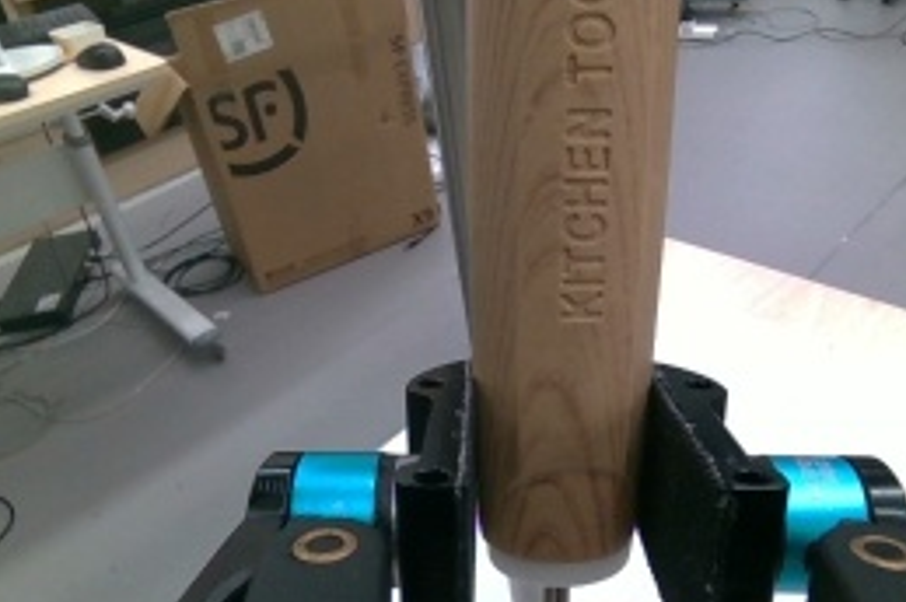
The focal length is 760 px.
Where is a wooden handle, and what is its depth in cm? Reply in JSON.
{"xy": [571, 29], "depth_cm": 8.0}
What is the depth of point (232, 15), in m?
1.500
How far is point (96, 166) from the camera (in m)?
1.696
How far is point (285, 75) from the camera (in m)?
1.613
